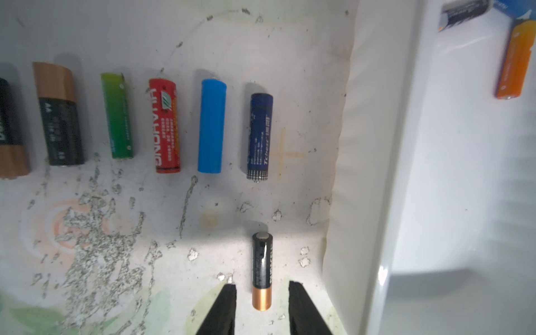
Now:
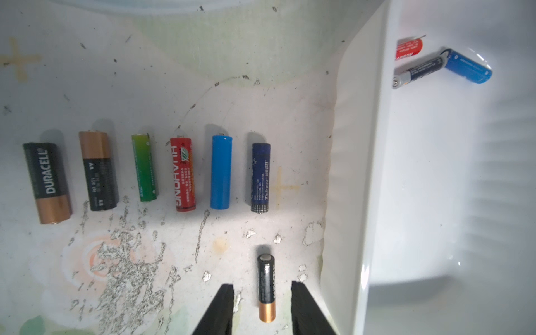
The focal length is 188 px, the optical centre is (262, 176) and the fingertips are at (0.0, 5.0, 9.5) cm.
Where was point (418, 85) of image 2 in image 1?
[455, 34]
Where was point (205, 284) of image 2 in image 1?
[191, 264]
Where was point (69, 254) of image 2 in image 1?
[29, 220]
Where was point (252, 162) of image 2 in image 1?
[250, 118]
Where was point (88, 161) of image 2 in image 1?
[45, 101]
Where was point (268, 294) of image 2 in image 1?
[263, 278]
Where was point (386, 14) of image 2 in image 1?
out of view
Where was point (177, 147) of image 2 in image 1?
[157, 91]
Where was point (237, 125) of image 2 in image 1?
[234, 73]
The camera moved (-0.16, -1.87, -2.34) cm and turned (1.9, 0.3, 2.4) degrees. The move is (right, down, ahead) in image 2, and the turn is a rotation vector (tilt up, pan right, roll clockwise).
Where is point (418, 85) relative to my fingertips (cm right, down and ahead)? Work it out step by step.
Match in image 1: (455, 34)
Lens distortion: small
Corrected for the turn = (455, 34) rotated by (-1.9, -0.3, -2.4) degrees = (443, 37)
Parallax in y = 37 − 85 = -48 px
Pixels from centre = 37 − 176 = -139 px
Depth = (focal length × move down − pixels from centre × move ahead) ÷ parallax = (188 × (-1.87) − (-139) × (-2.34)) ÷ (-48) = (-351.56 − 325.26) ÷ (-48) = -676.82 ÷ (-48) = 14.1 cm
Right of the camera ≈ 11.7 cm
Down from the camera ≈ -6.4 cm
From the fingertips = (right, down, depth) − fingertips = (11.7, -6.4, 14.1) − (0.0, 5.0, 9.5) = (11.7, -11.4, 4.6) cm
Between the fingers? no
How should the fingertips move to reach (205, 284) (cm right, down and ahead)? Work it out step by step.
Match in image 1: (191, 264)
Lens distortion: small
Corrected for the turn = (191, 264) rotated by (-1.9, -0.3, -2.4) degrees = (193, 275)
Parallax in x = 193 − 205 = -12 px
Pixels from centre = 193 − 262 = -69 px
Depth = (focal length × move right − pixels from centre × move ahead) ÷ parallax = (188 × (-0.16) − (-69) × (-2.34)) ÷ (-12) = (-30.08 − 161.46) ÷ (-12) = -191.54 ÷ (-12) = 16.0 cm
Right of the camera ≈ -4.9 cm
Down from the camera ≈ 8.6 cm
From the fingertips = (right, down, depth) − fingertips = (-4.9, 8.6, 16.0) − (0.0, 5.0, 9.5) = (-4.9, 3.6, 6.5) cm
Between the fingers? no
